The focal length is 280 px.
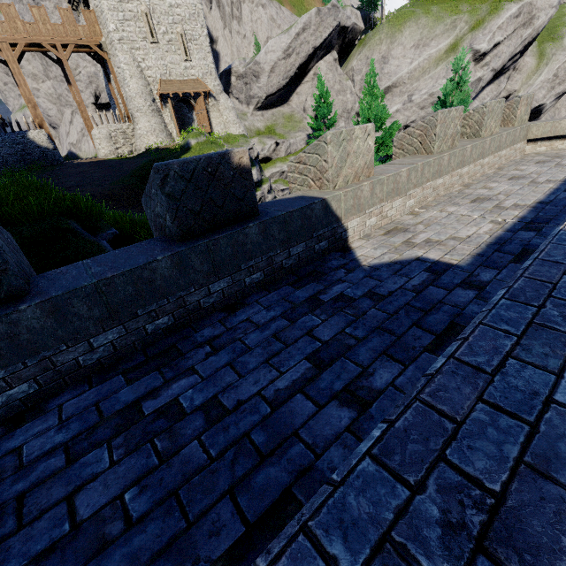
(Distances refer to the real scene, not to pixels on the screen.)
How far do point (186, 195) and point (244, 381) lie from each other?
2425 millimetres

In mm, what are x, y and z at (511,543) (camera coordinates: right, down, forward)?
(708, 807, 877)

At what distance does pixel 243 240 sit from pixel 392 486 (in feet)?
11.4

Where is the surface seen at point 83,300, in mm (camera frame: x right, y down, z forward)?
(-2133, 184, 3027)

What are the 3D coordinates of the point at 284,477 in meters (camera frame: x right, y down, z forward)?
(0.01, 1.41, 2.06)

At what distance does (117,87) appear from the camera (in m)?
29.4

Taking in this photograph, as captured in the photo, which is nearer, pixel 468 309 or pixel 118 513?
pixel 118 513

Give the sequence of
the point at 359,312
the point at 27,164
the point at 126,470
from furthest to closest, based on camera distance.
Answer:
the point at 27,164 → the point at 359,312 → the point at 126,470

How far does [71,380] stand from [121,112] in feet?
128

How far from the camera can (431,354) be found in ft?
9.54

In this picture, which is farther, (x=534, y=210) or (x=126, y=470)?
(x=534, y=210)

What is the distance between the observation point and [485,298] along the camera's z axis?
358cm

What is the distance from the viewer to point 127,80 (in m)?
27.5

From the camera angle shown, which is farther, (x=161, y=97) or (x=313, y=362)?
(x=161, y=97)

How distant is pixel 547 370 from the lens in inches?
54.6

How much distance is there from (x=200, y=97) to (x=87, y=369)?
35.5 metres

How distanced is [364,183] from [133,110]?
3245 cm

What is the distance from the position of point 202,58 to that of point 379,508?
40.1m

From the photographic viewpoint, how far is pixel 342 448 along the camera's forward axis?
2.19 metres

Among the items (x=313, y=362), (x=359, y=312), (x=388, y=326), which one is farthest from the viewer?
(x=359, y=312)

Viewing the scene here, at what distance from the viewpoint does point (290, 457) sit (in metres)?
2.18

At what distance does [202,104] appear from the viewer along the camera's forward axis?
103 ft

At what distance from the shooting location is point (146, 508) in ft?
6.59
